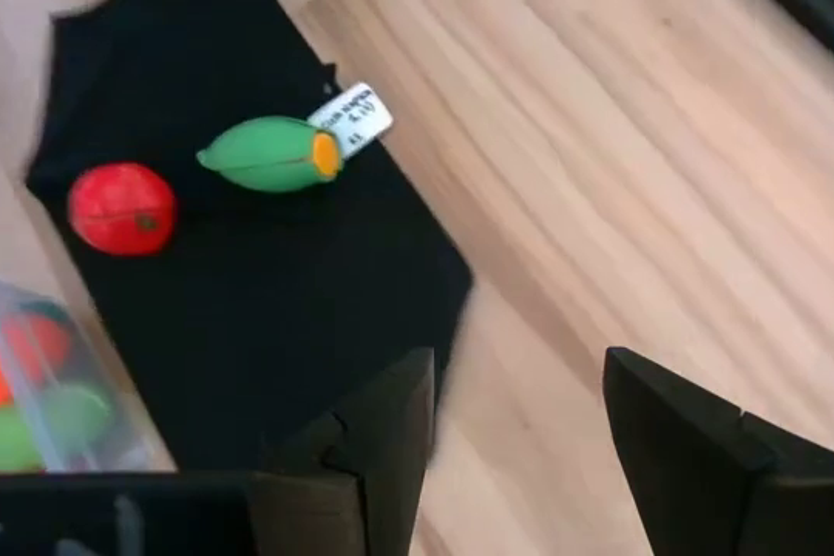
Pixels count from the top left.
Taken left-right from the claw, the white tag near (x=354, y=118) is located 96 millimeters left.
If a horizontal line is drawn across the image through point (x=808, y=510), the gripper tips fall above it.
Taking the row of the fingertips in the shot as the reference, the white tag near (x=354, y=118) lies above it.
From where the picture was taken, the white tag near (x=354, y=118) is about 349 millimeters away.
